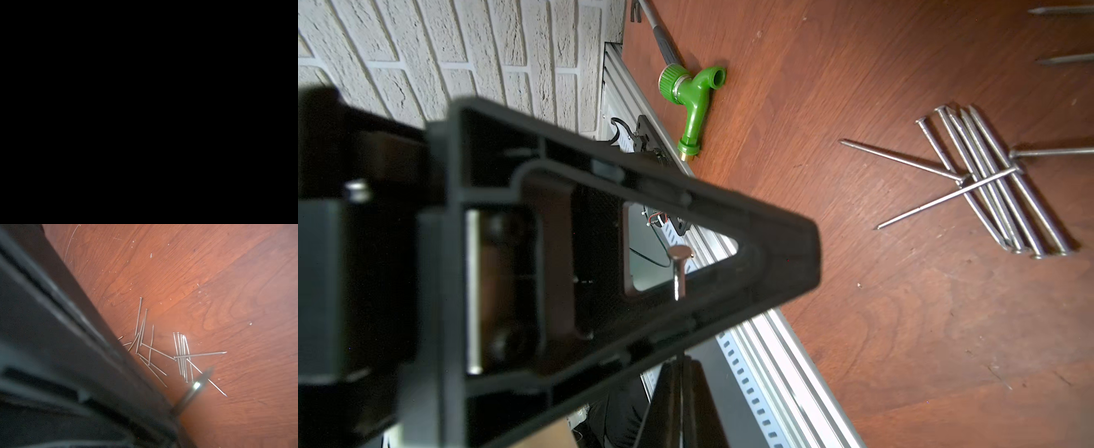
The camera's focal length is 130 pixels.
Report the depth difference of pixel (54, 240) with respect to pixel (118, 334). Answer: ~73 mm.
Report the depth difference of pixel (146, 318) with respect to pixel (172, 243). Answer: ~48 mm.
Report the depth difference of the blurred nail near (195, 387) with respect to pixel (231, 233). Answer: ~58 mm.
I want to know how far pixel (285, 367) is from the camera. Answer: ~154 mm.
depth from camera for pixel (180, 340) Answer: ~215 mm.
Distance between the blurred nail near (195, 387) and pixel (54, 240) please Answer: ~524 mm.
